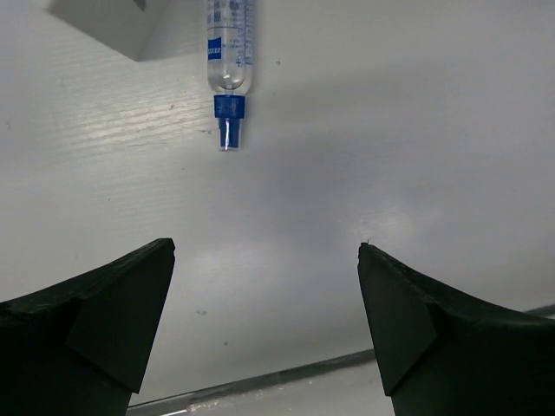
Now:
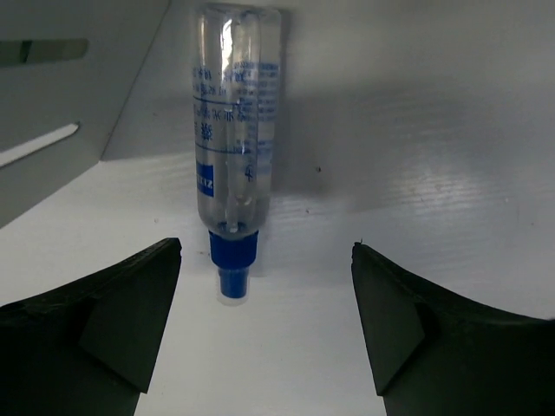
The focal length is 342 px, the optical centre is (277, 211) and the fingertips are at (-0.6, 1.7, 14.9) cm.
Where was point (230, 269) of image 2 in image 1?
[227, 118]
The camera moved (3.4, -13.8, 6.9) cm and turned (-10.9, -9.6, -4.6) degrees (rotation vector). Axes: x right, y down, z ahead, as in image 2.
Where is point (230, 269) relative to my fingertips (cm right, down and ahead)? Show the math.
In image 1: (227, 118)
Lens distortion: small
Without the rotation = (227, 118) rotated by (10.9, 9.6, 4.6) degrees = (294, 43)
Shift in y = 43 - 269 = -226 px
Pixels from centre = 43 - 211 = -168 px
Depth = (focal length * move down - pixels from centre * move ahead) / shift = (342 * (-13.8) - (-168) * 6.9) / (-226) = (-4719.6 - (-1159.2)) / (-226) = -3560.4 / (-226) = 15.8 cm
Right of the camera = (x - centre x) * depth / focal length = (230 - 277) * 15.8 / 342 = -2.2 cm
Down from the camera = (y - centre y) * depth / focal length = (269 - 211) * 15.8 / 342 = 2.7 cm
Offset = (right, down, depth) - fingertips = (-2.2, 2.7, 15.8) - (-0.6, 1.7, 14.9) = (-1.6, 1.0, 0.9) cm
Would the fingertips close on that exact spot? maybe
